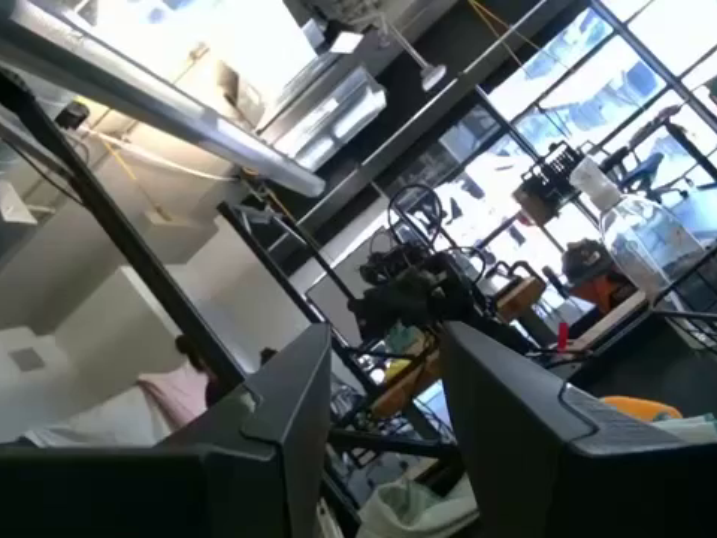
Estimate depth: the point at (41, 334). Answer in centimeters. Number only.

374.2

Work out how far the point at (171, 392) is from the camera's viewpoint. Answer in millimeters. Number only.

3046

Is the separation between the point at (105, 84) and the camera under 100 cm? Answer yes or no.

No

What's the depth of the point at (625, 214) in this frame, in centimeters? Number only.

57.2

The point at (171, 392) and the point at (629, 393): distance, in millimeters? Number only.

2943

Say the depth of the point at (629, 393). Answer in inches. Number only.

23.6

